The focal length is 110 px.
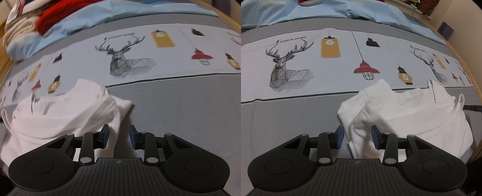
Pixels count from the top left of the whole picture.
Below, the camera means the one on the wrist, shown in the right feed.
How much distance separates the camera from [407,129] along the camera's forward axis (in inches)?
8.86

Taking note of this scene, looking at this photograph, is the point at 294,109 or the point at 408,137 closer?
the point at 408,137

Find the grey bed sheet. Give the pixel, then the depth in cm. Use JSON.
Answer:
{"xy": [293, 120], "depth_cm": 20.3}

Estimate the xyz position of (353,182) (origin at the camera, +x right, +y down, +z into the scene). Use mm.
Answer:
(-3, 39, 44)

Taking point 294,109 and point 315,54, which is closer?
point 294,109

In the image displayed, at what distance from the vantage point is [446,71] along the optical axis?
0.49 meters

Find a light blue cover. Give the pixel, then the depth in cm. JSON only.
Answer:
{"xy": [331, 10], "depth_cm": 46.3}

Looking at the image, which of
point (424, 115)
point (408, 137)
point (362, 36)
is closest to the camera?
point (408, 137)

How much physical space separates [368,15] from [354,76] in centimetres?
47.9

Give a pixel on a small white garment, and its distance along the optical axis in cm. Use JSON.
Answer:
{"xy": [414, 114], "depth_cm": 25.3}

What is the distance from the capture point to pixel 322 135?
3.76 inches

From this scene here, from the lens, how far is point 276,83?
22.8cm

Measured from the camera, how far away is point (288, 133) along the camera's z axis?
7.37 inches

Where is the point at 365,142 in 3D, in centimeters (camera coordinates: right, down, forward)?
(1.2, 7.5, 19.6)

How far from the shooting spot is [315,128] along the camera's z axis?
8.21 inches

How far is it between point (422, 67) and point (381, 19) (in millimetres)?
391

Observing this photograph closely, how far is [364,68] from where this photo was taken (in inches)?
12.54

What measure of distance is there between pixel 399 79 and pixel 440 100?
18.4 cm

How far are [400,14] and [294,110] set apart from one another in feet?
2.63

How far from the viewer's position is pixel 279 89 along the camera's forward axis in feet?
0.73
